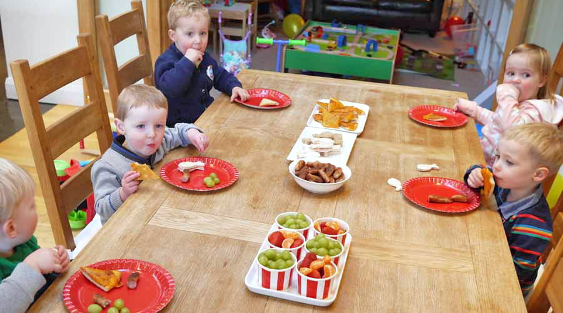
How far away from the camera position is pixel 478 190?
1.62 meters

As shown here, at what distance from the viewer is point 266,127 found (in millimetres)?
2004

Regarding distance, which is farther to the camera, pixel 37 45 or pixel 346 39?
pixel 346 39

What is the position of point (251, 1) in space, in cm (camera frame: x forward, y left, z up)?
(595, 32, 165)

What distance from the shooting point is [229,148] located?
1.82 m

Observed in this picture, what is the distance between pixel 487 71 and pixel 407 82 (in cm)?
87

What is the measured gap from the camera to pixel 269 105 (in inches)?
86.4

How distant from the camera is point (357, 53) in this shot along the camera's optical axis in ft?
15.7

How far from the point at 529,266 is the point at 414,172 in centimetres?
42

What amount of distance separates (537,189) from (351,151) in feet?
1.90

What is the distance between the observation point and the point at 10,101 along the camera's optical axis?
13.2 ft

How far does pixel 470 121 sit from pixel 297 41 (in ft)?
3.70

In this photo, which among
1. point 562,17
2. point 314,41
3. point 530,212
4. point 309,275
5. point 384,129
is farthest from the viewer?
point 314,41

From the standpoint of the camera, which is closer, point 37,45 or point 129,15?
point 129,15

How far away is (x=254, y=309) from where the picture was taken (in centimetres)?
111

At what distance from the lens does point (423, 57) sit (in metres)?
5.93

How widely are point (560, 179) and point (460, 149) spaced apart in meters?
0.91

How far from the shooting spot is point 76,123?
1.83m

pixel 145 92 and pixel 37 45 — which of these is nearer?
pixel 145 92

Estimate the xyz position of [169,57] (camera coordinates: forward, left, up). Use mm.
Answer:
(2367, 477, 422)

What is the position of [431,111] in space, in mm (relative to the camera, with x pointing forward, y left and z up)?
(2248, -607, 181)

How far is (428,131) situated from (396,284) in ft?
3.23

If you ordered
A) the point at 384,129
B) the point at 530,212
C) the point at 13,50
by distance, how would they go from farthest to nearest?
the point at 13,50 > the point at 384,129 > the point at 530,212
